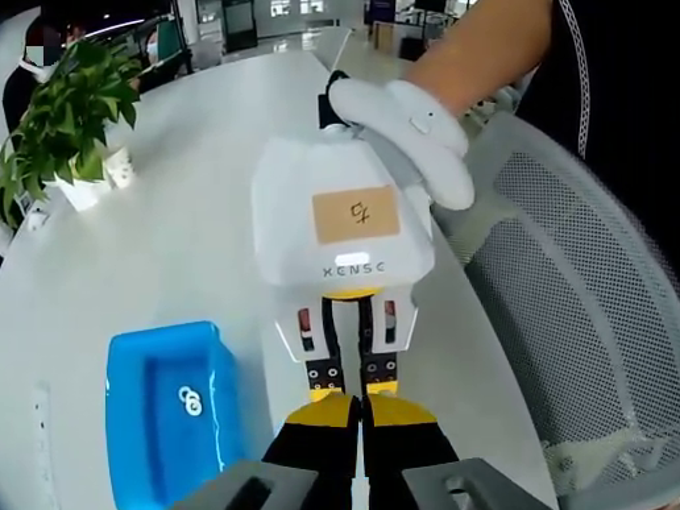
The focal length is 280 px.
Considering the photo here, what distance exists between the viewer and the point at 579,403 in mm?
156

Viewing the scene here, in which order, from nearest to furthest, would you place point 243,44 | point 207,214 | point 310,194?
point 310,194 < point 207,214 < point 243,44

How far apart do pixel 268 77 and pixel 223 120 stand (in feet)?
1.318

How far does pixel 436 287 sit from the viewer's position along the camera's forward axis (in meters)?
0.271

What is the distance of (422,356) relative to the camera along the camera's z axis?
0.226m

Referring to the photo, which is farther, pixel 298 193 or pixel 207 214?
pixel 207 214

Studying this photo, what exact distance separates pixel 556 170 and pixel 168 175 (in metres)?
0.584

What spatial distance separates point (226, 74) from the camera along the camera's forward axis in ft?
3.167

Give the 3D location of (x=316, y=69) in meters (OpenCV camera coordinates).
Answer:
(-0.096, -0.686, 0.862)

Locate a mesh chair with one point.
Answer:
(589, 335)

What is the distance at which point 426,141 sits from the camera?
0.082 meters

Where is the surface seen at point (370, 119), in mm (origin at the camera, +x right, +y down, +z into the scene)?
(10, -45, 84)

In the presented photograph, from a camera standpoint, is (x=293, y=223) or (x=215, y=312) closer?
(x=293, y=223)

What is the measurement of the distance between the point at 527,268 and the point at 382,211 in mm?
240

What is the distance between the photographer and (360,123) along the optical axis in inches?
3.49

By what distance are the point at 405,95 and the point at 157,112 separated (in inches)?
41.34

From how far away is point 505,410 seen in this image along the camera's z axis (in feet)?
0.609

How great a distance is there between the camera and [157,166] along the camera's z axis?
18.26 inches
